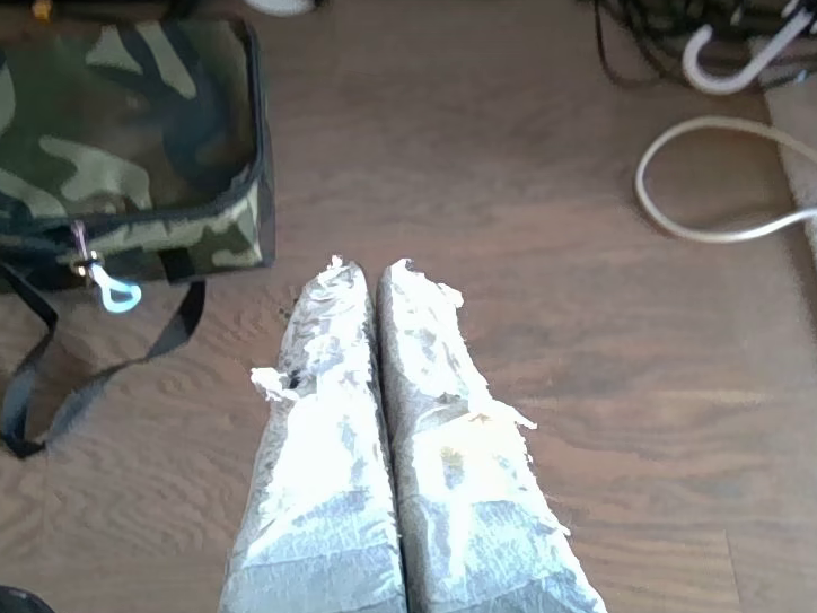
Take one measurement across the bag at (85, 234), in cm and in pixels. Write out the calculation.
True size ≈ 32.7 cm
Edge pixels: (62, 29), (103, 387)
Size in pixels = sqrt((103 - 62)^2 + (387 - 29)^2) = 360 px
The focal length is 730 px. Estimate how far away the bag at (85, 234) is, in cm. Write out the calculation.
Depth = focal length * true size / size in pixels = 730 * 32.7 / 360 = 66.3 cm
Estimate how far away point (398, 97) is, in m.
0.807
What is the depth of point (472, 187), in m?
0.764
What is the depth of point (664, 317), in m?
0.703
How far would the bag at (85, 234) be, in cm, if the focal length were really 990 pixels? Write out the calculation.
Depth = focal length * true size / size in pixels = 990 * 32.7 / 360 = 89.9 cm
